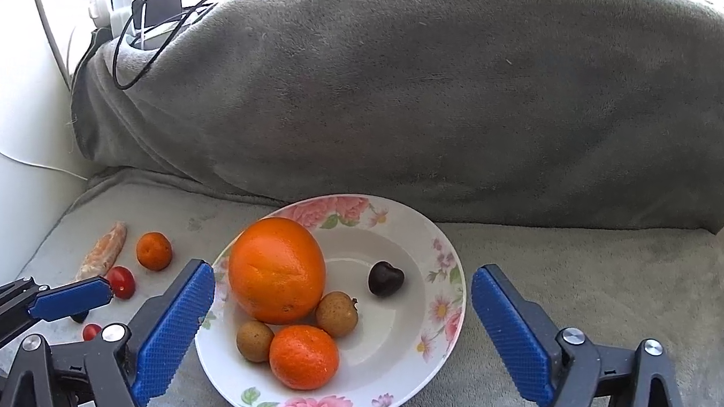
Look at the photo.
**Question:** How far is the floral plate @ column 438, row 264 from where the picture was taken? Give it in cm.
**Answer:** 20.1

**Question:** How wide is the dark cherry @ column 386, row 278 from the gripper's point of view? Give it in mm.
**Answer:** 23

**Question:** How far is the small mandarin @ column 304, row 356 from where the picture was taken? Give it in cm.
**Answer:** 15.6

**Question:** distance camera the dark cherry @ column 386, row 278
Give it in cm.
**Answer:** 20.7

